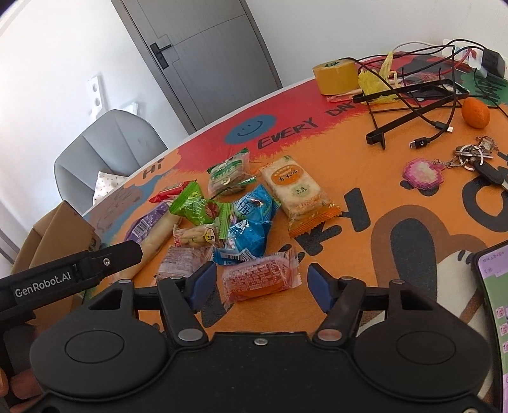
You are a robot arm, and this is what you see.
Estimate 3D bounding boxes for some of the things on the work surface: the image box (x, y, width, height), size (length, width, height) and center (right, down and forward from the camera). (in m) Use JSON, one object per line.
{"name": "pink wrapped snack", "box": [222, 248, 80, 59], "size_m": [0.060, 0.024, 0.024], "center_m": [0.003, 0.052, 0.166]}
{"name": "rice cracker packet", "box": [260, 155, 81, 83], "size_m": [0.081, 0.044, 0.024], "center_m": [0.036, -0.011, 0.211]}

